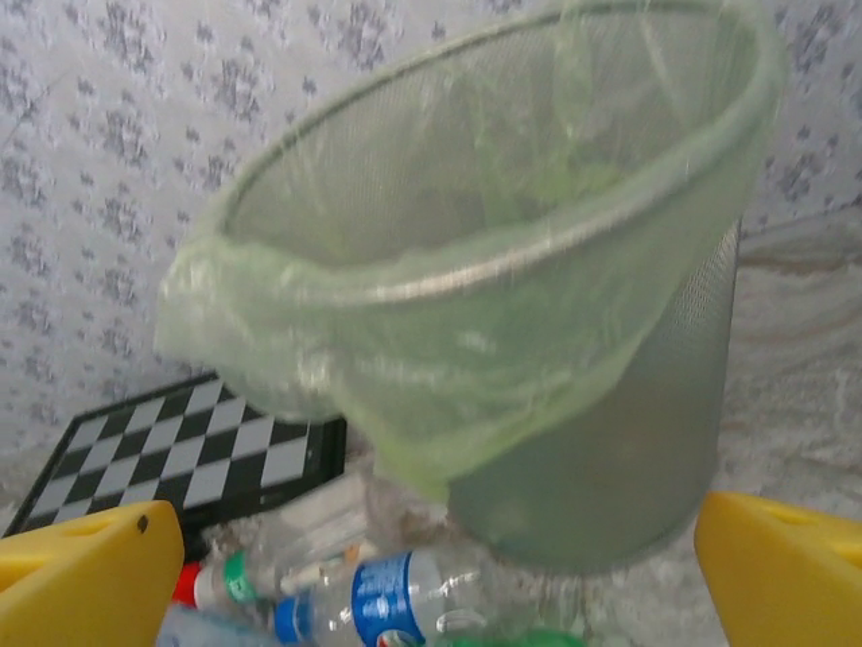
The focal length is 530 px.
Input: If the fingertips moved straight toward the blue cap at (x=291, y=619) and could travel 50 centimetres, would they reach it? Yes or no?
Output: Yes.
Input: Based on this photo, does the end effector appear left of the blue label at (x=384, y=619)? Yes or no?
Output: No.
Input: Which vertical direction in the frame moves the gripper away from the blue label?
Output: Up.
